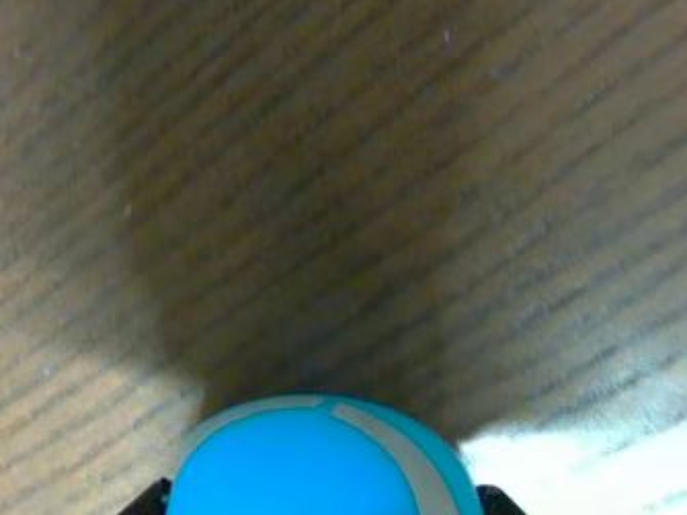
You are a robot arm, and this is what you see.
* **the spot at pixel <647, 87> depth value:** 9.1 cm
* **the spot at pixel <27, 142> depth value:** 10.3 cm
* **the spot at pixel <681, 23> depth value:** 8.9 cm
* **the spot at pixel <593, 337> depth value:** 10.2 cm
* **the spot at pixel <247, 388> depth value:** 11.1 cm
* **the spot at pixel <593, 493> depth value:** 10.9 cm
